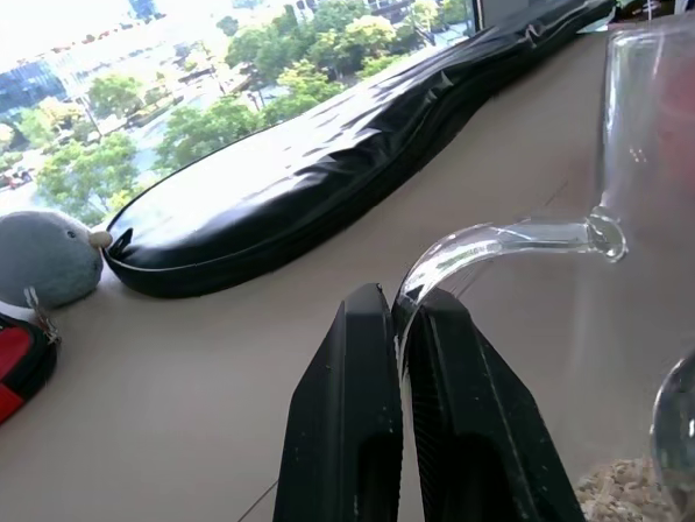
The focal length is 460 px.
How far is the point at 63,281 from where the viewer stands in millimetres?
322

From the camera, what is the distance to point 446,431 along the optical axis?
0.199ft

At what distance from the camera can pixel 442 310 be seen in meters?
0.079

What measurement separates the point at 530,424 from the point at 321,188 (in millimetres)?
284

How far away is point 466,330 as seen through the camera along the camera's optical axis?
0.245ft

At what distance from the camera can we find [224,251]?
0.299m

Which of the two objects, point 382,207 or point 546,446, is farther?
point 382,207

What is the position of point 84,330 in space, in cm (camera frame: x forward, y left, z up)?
(29.8, 17.1, -4.5)

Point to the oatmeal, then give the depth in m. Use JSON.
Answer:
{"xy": [625, 496], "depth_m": 0.125}

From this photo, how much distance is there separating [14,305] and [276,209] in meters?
0.207

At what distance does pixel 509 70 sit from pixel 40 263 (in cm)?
46.9

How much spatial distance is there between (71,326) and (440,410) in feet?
1.039

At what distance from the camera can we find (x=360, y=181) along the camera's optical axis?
0.345 meters

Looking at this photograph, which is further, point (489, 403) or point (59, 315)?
point (59, 315)

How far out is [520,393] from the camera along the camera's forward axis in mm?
66

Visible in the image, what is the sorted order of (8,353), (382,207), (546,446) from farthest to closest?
(382,207), (8,353), (546,446)

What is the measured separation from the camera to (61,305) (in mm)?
336

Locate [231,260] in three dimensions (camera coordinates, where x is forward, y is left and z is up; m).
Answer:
(0.295, 0.073, 0.001)
